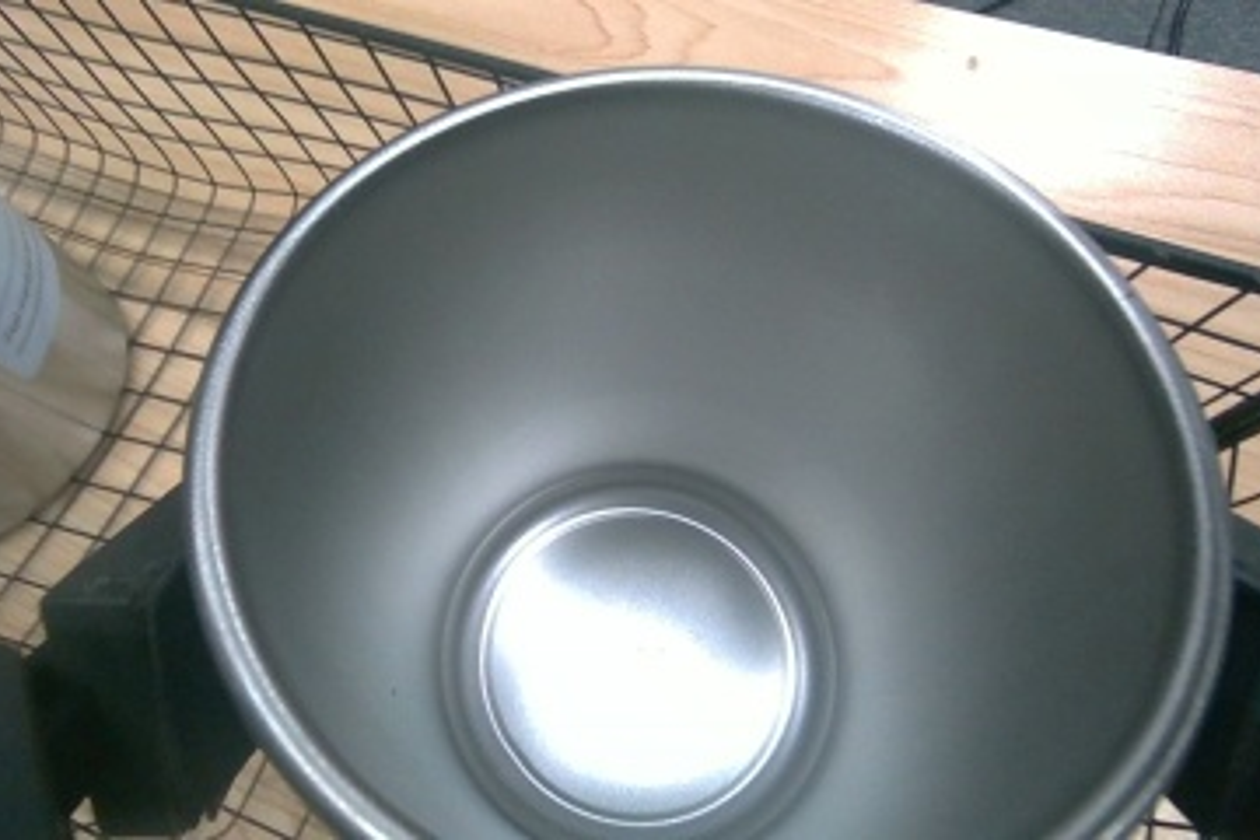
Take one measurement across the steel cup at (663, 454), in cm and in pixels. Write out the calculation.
Actual span ≈ 8.7 cm
Edge pixels: (194, 454), (1212, 454)
Span in pixels = 1212 - 194 = 1018 px
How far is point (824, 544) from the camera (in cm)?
11.2
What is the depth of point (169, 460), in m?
0.187
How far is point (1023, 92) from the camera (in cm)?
21.5
